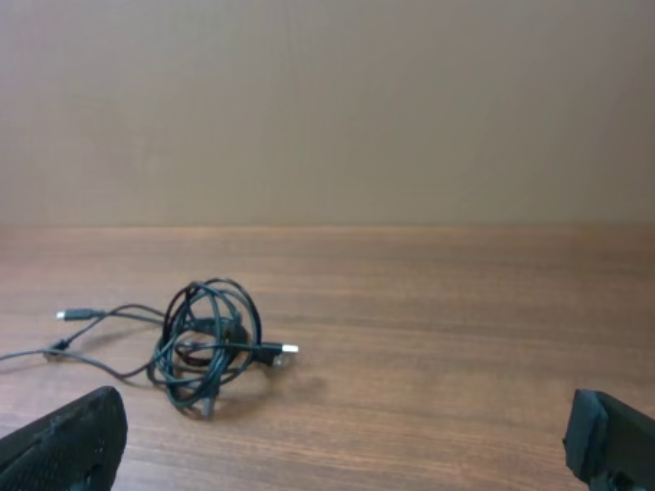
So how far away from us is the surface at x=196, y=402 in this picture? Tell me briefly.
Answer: It's 0.373 m away.
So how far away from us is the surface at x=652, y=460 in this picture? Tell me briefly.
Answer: It's 0.069 m away.
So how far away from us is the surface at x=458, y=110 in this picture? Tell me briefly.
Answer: It's 0.541 m away.
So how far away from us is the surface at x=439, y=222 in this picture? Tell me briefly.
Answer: It's 0.616 m away.
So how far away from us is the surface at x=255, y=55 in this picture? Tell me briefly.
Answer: It's 0.576 m away.
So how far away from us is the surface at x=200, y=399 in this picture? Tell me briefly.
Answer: It's 0.354 m away.
